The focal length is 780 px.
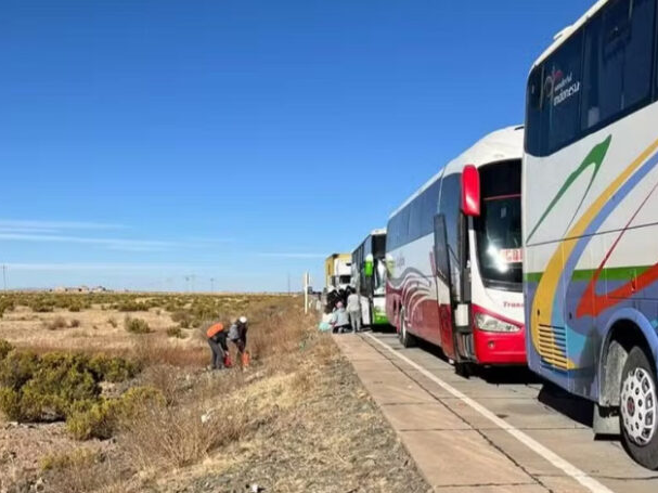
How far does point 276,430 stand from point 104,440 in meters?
7.03

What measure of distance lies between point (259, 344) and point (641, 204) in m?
27.1

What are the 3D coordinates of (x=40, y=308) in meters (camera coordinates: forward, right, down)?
(75.47, -28.08, 6.02)

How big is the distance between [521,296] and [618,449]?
4874 millimetres

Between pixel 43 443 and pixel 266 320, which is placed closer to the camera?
pixel 43 443

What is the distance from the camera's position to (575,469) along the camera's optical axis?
687cm

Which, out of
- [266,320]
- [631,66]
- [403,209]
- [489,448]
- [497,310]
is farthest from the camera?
[266,320]

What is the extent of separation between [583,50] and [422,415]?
186 inches

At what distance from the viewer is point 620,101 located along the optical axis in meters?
6.58

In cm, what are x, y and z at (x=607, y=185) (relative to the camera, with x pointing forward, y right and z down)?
(670, 240, -52)

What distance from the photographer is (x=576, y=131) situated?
25.1ft

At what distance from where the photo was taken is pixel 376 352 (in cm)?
1938

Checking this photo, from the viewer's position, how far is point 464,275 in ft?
41.8

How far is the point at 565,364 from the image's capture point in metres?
8.02

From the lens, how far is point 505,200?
40.3ft

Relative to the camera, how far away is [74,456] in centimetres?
1391

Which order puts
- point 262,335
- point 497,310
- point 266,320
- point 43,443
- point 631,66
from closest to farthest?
point 631,66 → point 497,310 → point 43,443 → point 262,335 → point 266,320

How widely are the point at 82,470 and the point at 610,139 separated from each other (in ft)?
31.6

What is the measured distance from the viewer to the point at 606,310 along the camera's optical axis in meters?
6.83

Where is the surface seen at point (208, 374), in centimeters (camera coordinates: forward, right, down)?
(2394, -371, 394)

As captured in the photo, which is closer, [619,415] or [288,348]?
[619,415]

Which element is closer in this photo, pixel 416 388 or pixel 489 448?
pixel 489 448

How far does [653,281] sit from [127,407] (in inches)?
565
